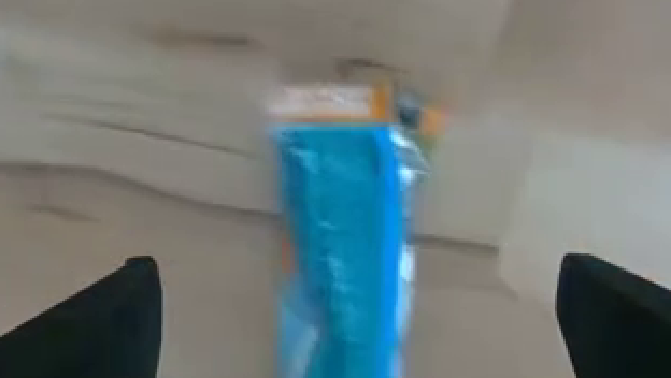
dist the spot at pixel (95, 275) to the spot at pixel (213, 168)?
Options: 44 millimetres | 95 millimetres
44 millimetres
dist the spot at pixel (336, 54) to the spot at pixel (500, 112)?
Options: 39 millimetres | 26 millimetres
39 millimetres
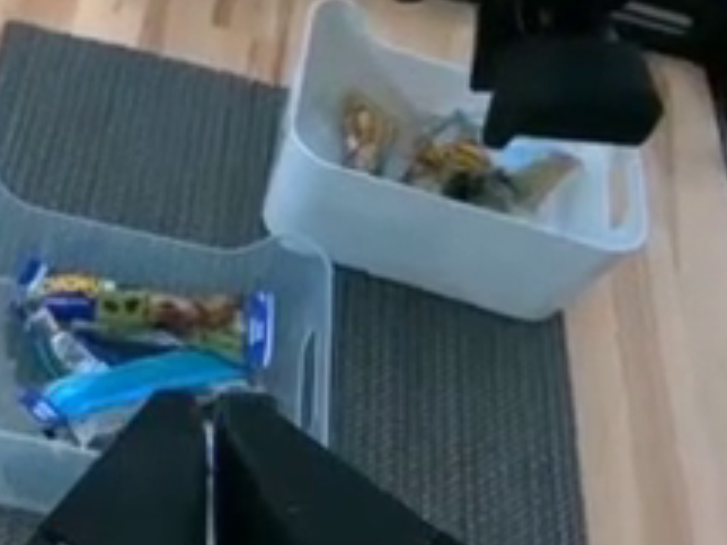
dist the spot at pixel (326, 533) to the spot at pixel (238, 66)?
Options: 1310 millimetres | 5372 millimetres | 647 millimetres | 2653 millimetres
647 millimetres
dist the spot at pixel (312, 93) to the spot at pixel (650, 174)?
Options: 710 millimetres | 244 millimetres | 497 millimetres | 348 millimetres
244 millimetres
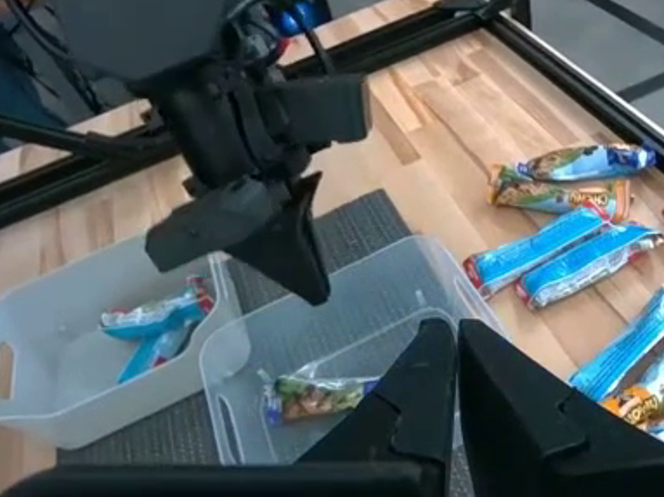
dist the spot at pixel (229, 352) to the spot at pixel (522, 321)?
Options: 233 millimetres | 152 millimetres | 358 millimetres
233 millimetres
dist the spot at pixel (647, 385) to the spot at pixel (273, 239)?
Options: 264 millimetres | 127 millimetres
264 millimetres
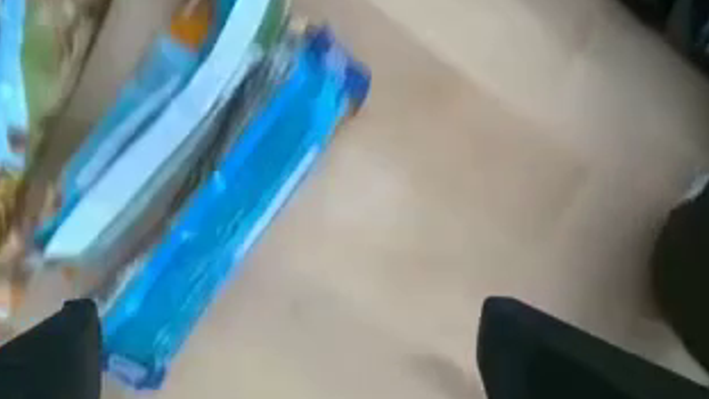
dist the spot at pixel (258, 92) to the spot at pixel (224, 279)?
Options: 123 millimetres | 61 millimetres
61 millimetres
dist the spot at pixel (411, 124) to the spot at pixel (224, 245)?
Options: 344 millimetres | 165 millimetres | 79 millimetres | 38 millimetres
79 millimetres
